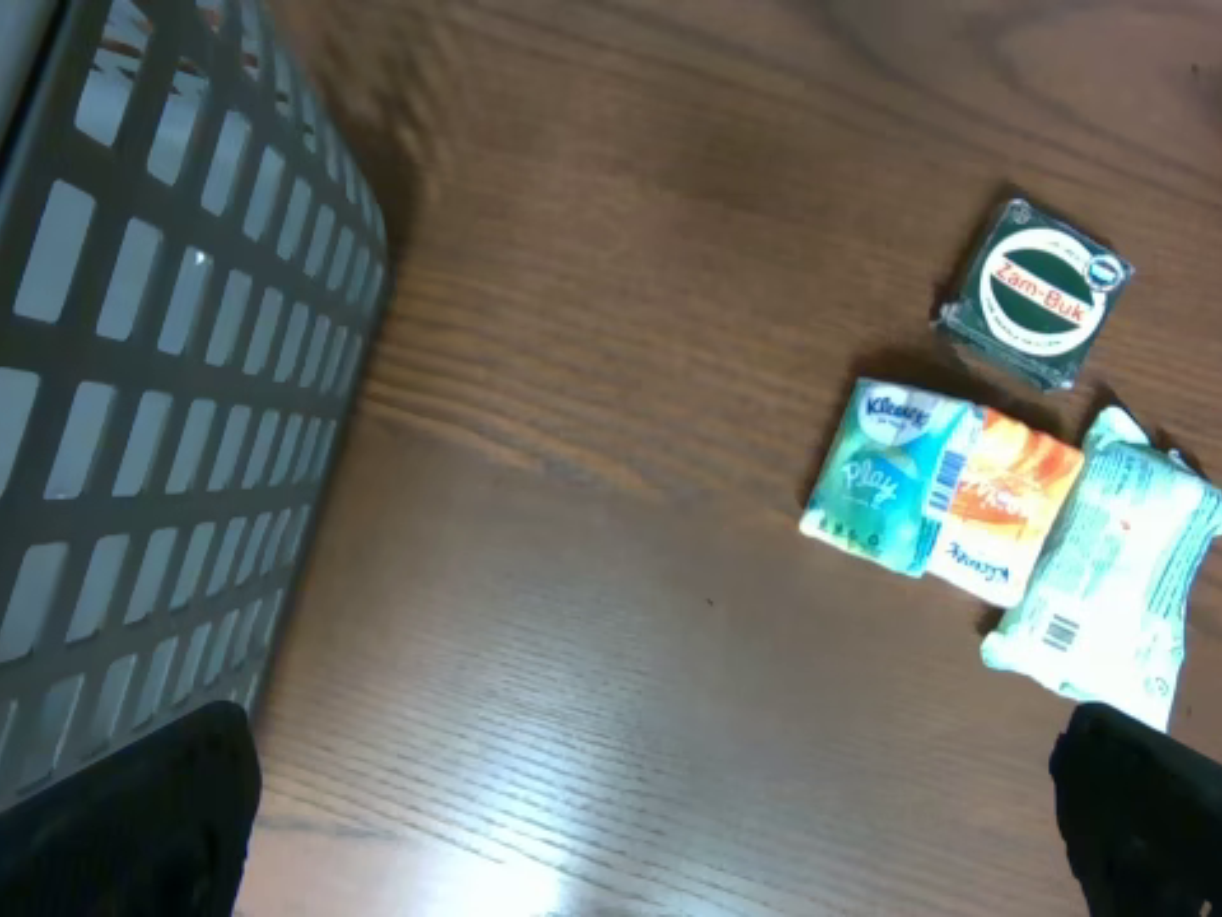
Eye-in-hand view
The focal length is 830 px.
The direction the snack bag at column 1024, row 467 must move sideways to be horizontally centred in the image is left.
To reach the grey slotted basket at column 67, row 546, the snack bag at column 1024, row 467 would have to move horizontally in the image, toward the left.
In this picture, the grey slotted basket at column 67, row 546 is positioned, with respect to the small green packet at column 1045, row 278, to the left.
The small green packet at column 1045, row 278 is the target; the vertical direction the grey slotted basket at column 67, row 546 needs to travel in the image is up.
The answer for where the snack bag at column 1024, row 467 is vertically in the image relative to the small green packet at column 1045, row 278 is down.
